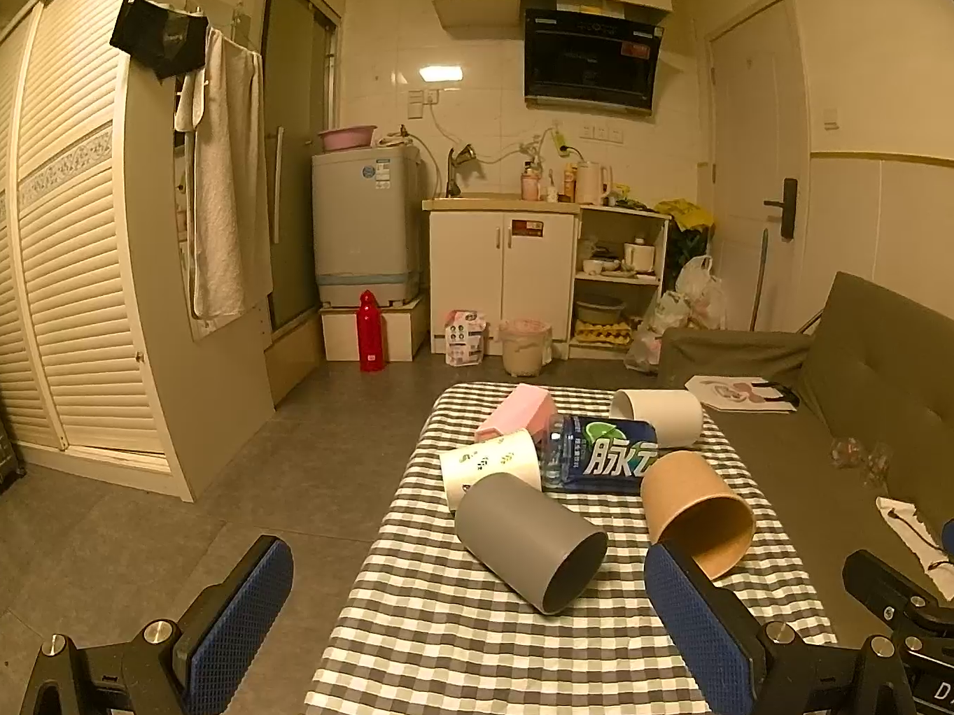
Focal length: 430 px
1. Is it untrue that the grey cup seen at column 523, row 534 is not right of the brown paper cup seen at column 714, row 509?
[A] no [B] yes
[A]
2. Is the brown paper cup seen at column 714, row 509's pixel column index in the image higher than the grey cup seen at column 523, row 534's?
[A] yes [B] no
[A]
